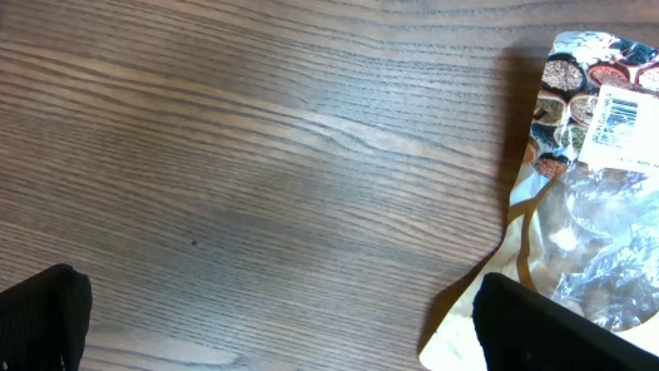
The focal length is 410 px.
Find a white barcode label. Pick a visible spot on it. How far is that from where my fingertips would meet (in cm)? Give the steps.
Where the fingertips would meet: pixel (274, 291), depth ≈ 9.5 cm
White barcode label: pixel (632, 138), depth ≈ 20.7 cm
Forward = object depth - fingertip depth = 20.7 - 9.5 = 11.2 cm
Right of the fingertips ≈ 18.3 cm
Down from the fingertips ≈ -3.8 cm
Total distance = sqrt(forward^2 + right^2 + down^2) = sqrt(11.2^2 + 18.3^2 + (-3.8)^2) = 21.8 cm
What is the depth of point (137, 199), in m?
0.255
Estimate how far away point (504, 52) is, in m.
0.248
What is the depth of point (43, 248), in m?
0.258
